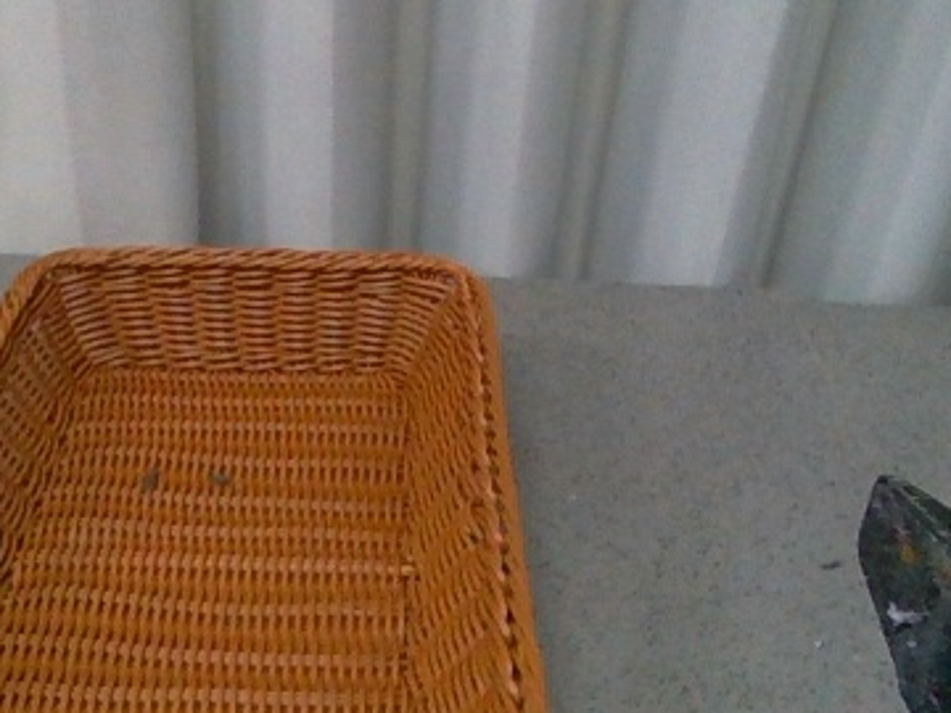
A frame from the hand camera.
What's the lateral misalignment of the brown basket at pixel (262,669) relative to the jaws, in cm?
Left 3.1 centimetres
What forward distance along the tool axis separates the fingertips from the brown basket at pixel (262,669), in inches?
Roughly 7.7 inches
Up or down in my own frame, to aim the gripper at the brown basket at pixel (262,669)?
Down
